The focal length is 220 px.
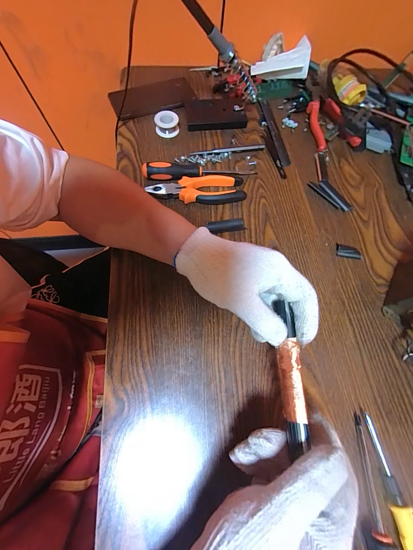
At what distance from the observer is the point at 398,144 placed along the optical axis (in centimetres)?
41.9

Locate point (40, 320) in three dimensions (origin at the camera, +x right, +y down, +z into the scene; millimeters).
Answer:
(-297, 81, 400)

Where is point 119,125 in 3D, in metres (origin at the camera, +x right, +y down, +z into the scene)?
(-0.166, -0.285, 0.425)

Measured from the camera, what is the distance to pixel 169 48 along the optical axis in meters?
0.450

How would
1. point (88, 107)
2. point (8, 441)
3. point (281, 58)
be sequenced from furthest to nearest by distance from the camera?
point (88, 107) > point (281, 58) > point (8, 441)

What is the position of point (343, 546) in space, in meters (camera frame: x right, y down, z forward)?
(0.092, 0.182, 0.150)

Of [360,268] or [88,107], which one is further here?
[88,107]

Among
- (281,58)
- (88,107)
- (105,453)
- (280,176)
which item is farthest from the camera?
(88,107)

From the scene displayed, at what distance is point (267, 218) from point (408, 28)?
1.857ft

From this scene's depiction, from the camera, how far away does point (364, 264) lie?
0.339m

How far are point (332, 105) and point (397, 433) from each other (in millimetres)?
528

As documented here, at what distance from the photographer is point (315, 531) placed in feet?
0.497

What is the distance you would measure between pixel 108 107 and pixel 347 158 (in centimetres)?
56.4

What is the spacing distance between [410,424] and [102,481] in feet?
1.164

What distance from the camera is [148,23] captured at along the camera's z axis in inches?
15.35

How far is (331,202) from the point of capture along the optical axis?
378mm

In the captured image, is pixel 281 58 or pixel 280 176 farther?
pixel 281 58

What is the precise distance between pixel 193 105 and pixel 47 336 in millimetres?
508

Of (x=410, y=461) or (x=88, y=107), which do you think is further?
(x=88, y=107)

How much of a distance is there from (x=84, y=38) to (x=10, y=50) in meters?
0.168

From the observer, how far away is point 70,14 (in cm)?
41.4

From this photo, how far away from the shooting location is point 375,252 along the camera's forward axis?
0.348m

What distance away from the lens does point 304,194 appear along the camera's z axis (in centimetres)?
38.7
